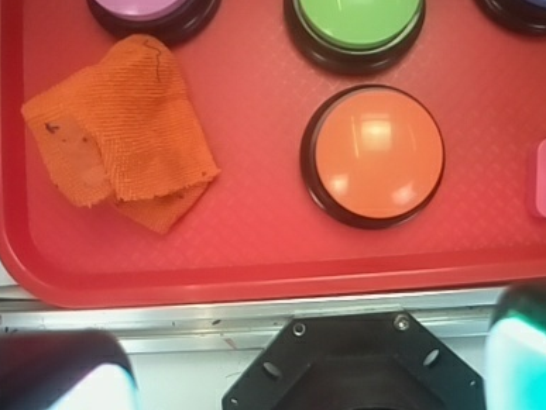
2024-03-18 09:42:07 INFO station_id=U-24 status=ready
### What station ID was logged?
The logged station ID is U-24.

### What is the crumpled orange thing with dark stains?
It is a folded, ribbed cleaning cloth.

### Which has more distance from the camera: point 233,271 or the cloth at 123,137?
point 233,271

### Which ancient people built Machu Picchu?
The Inca built Machu Picchu in the 15th century.

### Distance, the orange button at 375,151 to the cloth at 123,137? Measure in inches. Digits only.
5.2

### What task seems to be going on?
The gripper seems to be getting ready to press a button or pick up something from the red tray.

### In three-dimensional space, how far apart are point 215,214 and point 504,124? Measure in inches. Digits only.
7.4

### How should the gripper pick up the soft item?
Pinch a raised fold and lift.

